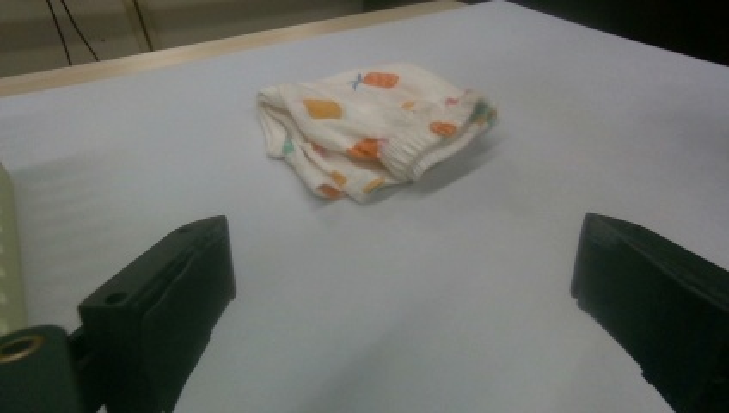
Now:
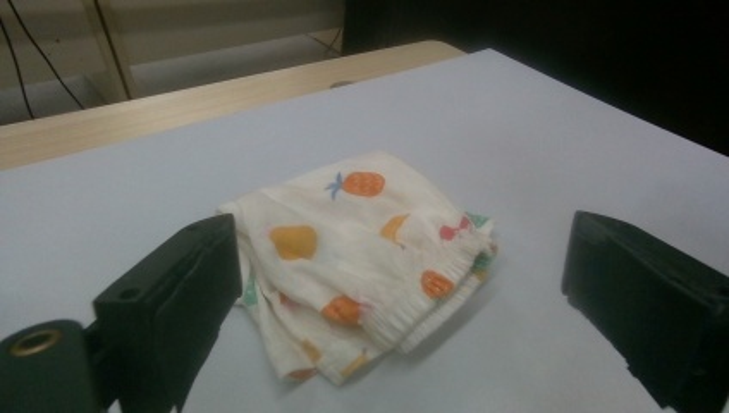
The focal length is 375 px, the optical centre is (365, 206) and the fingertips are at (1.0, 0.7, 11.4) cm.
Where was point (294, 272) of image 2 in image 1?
[324, 126]
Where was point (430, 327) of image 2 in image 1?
[438, 158]
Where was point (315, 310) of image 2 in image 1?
[341, 152]
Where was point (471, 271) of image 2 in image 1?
[472, 118]
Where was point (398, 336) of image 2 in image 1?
[409, 159]
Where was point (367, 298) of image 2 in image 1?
[383, 136]
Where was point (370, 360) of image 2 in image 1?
[388, 184]
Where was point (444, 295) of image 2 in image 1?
[449, 134]
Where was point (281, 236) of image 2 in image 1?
[312, 104]
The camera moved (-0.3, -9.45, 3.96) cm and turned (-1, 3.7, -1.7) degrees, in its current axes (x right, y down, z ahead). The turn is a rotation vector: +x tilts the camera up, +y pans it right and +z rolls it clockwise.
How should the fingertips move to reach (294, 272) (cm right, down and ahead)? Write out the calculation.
Same point in image 1: (324, 126)
Lens distortion: small
Without the rotation = (324, 126) rotated by (1, -3.7, 1.7) degrees = (302, 117)
Shift in y = 117 - 272 = -155 px
Pixels from centre = 117 - 206 = -89 px
Depth = (focal length · move down - pixels from centre · move ahead) / shift = (375 · (-9.45) - (-89) · 3.96) / (-155) = (-3543.75 - (-352.44)) / (-155) = -3191.31 / (-155) = 20.6 cm
Right of the camera = (x - centre x) · depth / focal length = (294 - 365) · 20.6 / 375 = -3.9 cm
Down from the camera = (y - centre y) · depth / focal length = (272 - 206) · 20.6 / 375 = 3.6 cm
Offset = (right, down, depth) - fingertips = (-3.9, 3.6, 20.6) - (1.0, 0.7, 11.4) = (-4.9, 2.9, 9.2) cm
Would the fingertips close on that exact spot? no
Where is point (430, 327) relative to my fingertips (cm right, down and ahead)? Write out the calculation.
Same point in image 1: (438, 158)
Lens distortion: small
Without the rotation = (438, 158) rotated by (1, -3.7, 1.7) degrees = (415, 154)
Shift in y = 154 - 327 = -173 px
Pixels from centre = 154 - 206 = -52 px
Depth = (focal length · move down - pixels from centre · move ahead) / shift = (375 · (-9.45) - (-52) · 3.96) / (-173) = (-3543.75 - (-205.92)) / (-173) = -3337.83 / (-173) = 19.3 cm
Right of the camera = (x - centre x) · depth / focal length = (430 - 365) · 19.3 / 375 = 3.3 cm
Down from the camera = (y - centre y) · depth / focal length = (327 - 206) · 19.3 / 375 = 6.2 cm
Offset = (right, down, depth) - fingertips = (3.3, 6.2, 19.3) - (1.0, 0.7, 11.4) = (2.3, 5.5, 7.9) cm
Would the fingertips close on that exact spot? no
